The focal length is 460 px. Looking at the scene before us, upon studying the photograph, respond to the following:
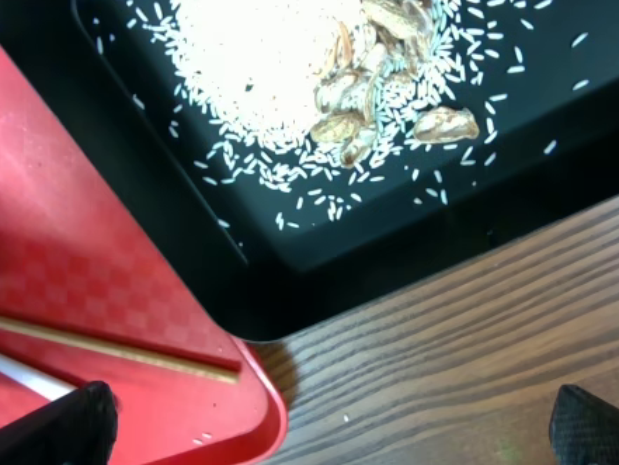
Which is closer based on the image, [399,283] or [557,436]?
[557,436]

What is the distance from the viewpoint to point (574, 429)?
8.3cm

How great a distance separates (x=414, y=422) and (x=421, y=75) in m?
0.202

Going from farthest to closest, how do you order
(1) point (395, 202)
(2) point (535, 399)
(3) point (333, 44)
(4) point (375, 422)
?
(4) point (375, 422), (2) point (535, 399), (1) point (395, 202), (3) point (333, 44)

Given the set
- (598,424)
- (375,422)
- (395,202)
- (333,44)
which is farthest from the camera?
(375,422)

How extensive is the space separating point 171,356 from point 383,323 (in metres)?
0.130

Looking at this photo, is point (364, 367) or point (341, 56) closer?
point (341, 56)

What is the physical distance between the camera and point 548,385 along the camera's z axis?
0.249m

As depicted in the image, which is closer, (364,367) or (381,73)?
(381,73)

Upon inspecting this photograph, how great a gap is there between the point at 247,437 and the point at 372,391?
8.9 centimetres

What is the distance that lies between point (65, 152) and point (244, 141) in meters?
0.094

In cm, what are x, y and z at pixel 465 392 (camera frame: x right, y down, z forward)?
(9.1, 9.4, 26.0)

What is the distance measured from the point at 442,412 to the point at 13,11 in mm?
286

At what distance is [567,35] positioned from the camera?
0.578ft

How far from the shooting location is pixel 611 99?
0.600ft

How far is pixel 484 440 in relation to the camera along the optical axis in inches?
10.75

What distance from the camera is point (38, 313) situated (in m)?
0.282

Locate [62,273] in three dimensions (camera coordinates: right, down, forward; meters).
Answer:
(-0.141, 0.023, 0.266)

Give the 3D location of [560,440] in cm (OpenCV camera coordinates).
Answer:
(5.1, 4.2, 8.8)

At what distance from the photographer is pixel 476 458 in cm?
28.0

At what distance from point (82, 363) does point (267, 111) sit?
0.205 m

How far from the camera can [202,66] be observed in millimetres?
204

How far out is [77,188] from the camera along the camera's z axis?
0.241 m
